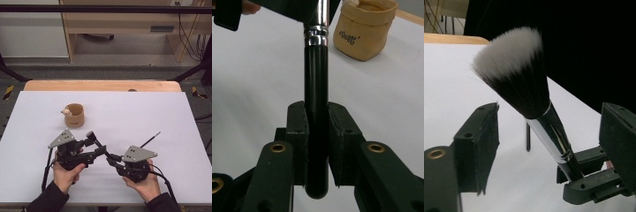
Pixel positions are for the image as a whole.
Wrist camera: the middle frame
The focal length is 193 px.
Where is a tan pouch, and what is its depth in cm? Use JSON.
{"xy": [366, 28], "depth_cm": 27.1}
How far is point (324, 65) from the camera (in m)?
0.080
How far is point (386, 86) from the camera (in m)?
0.265
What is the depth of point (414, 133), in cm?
21.0
